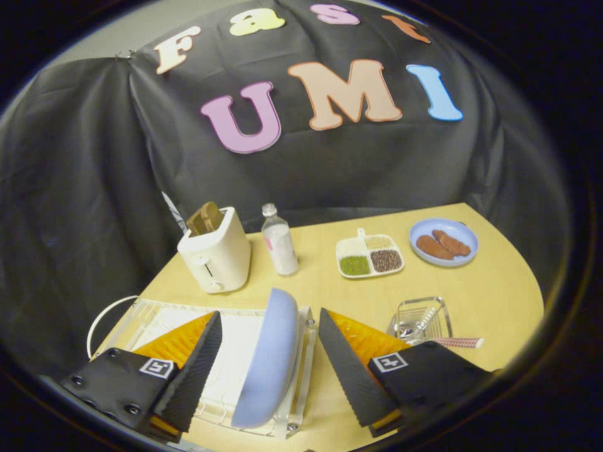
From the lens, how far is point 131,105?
518 millimetres

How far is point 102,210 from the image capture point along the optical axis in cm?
47.0

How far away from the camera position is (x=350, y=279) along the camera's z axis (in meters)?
0.443

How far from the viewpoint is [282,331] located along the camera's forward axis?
118mm

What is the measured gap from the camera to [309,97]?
57.6 centimetres

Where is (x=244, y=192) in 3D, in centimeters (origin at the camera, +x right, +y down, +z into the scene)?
(-23.0, -15.9, 80.2)

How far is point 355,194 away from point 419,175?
0.275 meters

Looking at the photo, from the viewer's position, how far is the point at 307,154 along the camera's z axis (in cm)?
70.2

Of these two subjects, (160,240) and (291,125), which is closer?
(291,125)

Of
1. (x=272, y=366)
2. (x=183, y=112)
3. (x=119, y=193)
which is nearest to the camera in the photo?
(x=272, y=366)

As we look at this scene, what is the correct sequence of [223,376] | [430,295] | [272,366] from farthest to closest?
1. [430,295]
2. [223,376]
3. [272,366]

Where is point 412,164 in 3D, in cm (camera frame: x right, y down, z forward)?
(42.2, -26.3, 65.6)

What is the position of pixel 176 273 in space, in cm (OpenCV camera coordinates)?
(-40.8, 17.9, 57.4)

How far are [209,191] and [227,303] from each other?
0.574 meters

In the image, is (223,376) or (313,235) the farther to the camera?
(313,235)

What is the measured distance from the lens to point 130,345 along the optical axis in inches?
10.47

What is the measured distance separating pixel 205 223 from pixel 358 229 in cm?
44.2

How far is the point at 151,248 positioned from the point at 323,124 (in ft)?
2.801

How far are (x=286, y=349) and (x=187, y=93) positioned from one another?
3.099 feet

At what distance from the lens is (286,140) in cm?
67.7

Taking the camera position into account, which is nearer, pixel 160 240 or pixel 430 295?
pixel 430 295

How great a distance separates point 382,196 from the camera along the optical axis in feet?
2.461

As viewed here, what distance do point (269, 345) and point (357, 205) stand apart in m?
0.742
